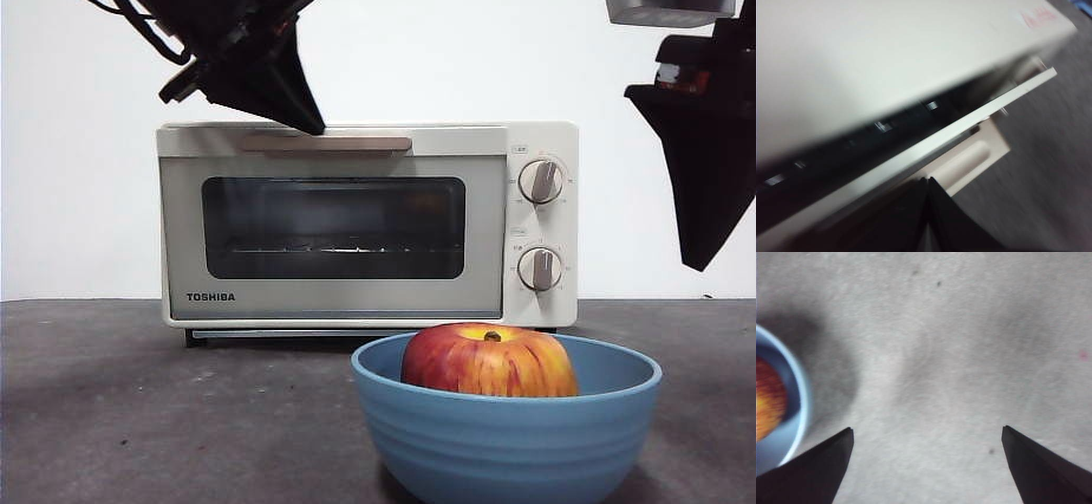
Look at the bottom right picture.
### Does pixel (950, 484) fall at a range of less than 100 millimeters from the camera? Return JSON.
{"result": false}

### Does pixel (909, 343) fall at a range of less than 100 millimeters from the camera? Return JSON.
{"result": false}

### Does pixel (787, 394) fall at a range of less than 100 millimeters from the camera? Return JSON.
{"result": false}

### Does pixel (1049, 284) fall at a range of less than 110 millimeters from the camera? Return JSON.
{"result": false}

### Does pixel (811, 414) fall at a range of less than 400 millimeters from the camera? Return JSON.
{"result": true}

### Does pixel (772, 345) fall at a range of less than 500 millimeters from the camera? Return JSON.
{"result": true}

